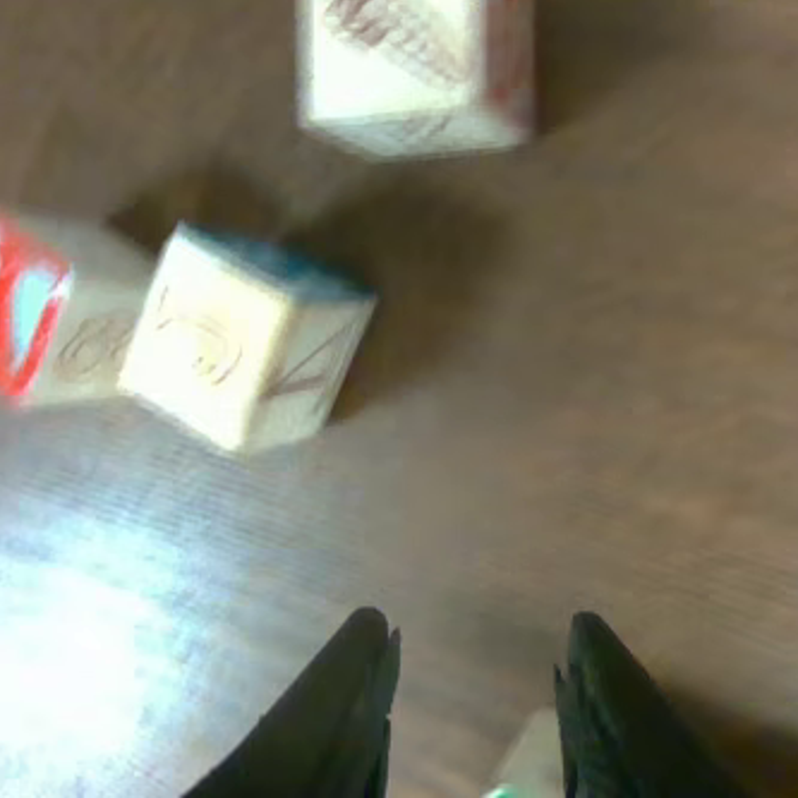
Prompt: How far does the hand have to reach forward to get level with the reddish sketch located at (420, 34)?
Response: 6.0 centimeters along the approach axis.

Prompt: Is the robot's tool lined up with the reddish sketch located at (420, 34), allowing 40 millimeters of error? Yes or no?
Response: No

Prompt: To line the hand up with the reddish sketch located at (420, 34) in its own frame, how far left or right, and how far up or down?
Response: You'd move 0.8 centimeters left and 6.8 centimeters up.

